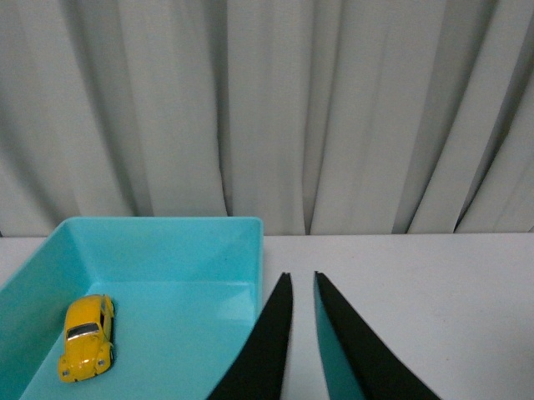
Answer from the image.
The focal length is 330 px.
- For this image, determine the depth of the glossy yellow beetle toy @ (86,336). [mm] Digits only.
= 334
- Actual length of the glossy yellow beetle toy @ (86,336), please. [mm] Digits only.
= 89
